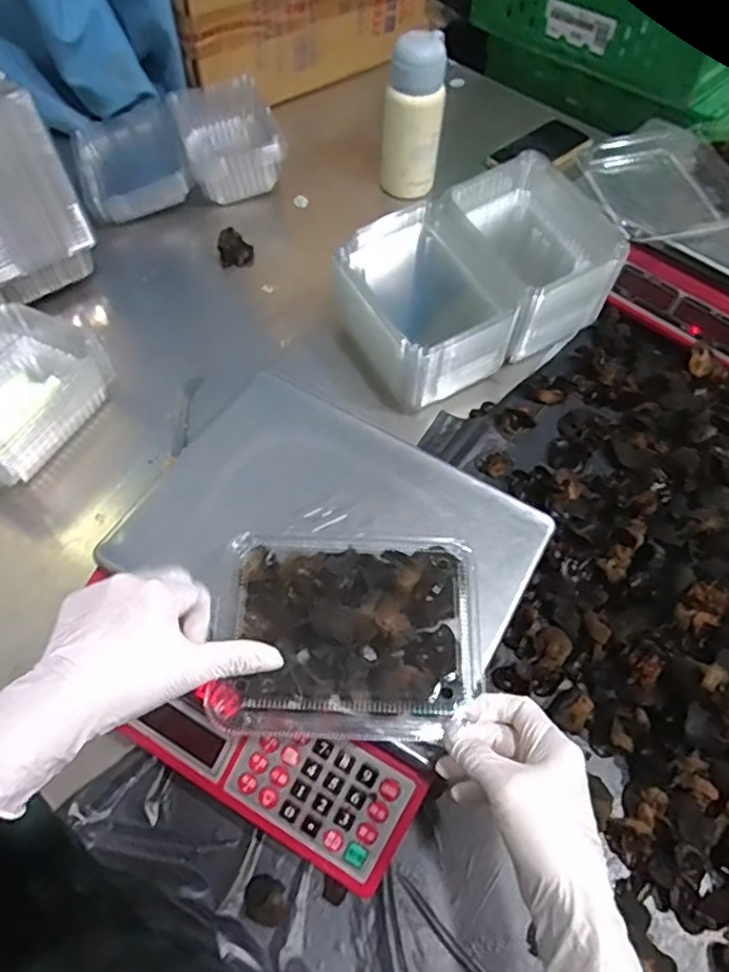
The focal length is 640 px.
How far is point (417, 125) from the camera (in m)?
0.787
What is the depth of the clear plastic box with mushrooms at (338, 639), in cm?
42.8
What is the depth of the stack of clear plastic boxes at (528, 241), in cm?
72.0
